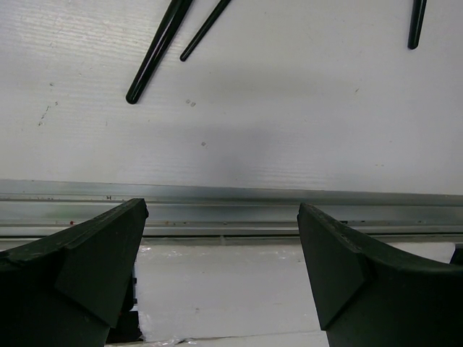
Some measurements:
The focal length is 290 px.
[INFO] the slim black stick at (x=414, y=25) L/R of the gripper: Right
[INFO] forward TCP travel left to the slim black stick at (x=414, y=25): 0.195 meters
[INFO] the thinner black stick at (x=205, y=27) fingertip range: 0.169 meters
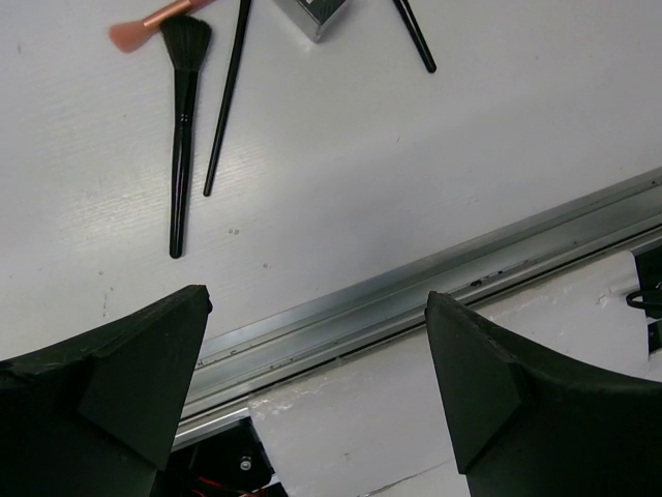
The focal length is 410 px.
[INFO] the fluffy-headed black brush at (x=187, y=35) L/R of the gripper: Left
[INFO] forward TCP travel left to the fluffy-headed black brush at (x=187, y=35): 0.243 meters
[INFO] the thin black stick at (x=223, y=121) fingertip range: 0.237 meters
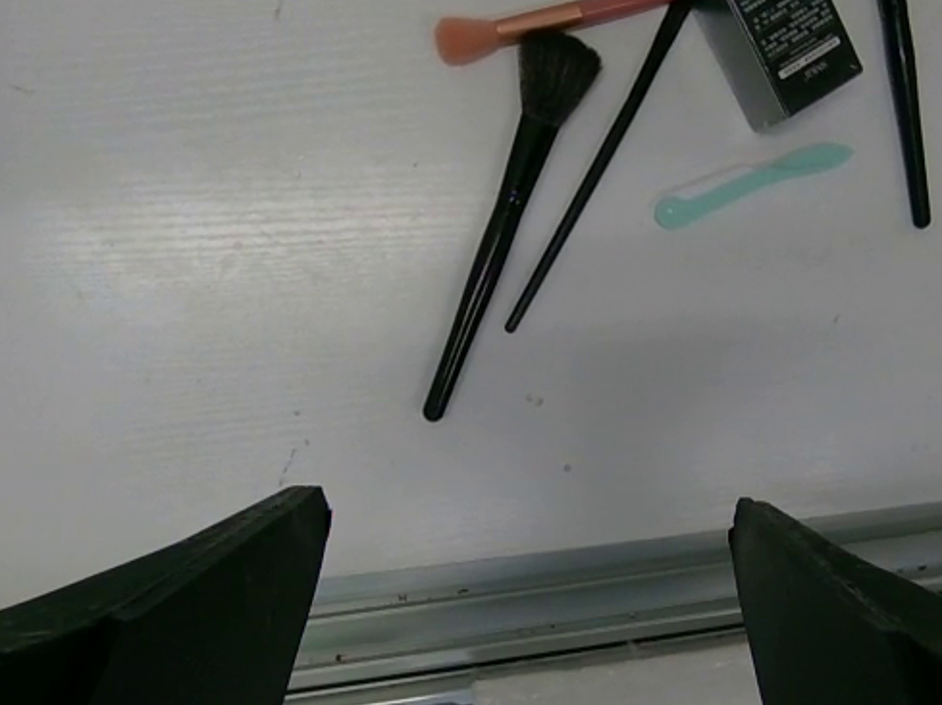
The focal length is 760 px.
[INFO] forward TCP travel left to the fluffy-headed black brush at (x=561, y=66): 0.262 meters
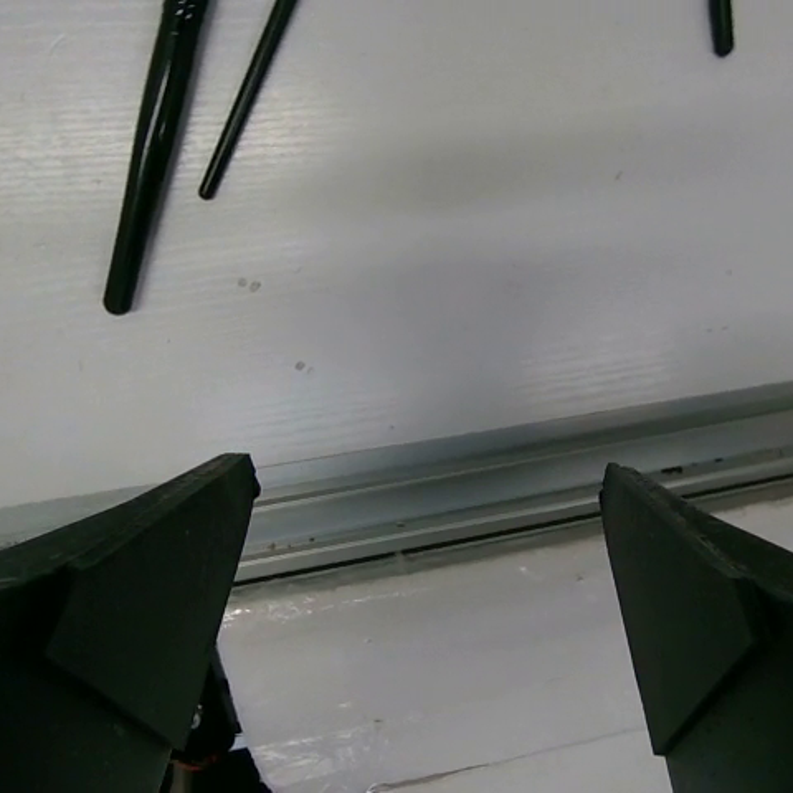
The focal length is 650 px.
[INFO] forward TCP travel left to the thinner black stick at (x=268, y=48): 0.171 meters
